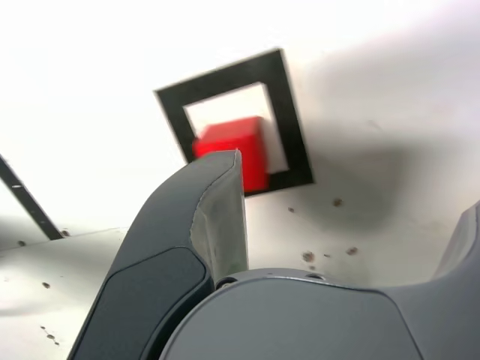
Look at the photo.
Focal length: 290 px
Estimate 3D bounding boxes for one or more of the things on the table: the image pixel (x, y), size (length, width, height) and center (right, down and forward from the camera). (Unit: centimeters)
red cube: [244, 135]; [4.4, 4.1, 4.1]; [-0.3, -2.0, 21.1] cm

